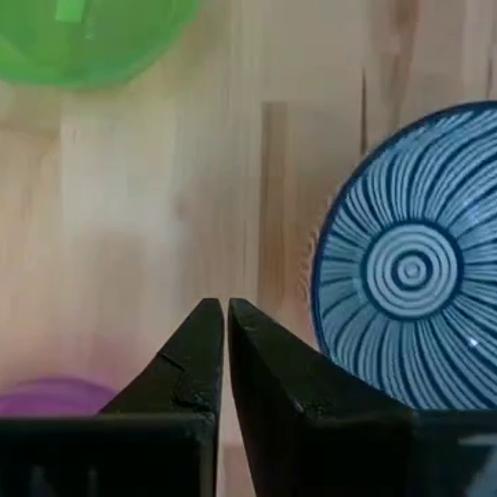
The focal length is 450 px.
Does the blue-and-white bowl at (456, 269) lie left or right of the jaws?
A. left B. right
B. right
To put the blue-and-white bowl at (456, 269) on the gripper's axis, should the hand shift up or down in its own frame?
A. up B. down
B. down
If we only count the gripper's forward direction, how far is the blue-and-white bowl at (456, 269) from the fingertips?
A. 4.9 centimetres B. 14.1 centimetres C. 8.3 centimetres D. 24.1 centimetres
C. 8.3 centimetres
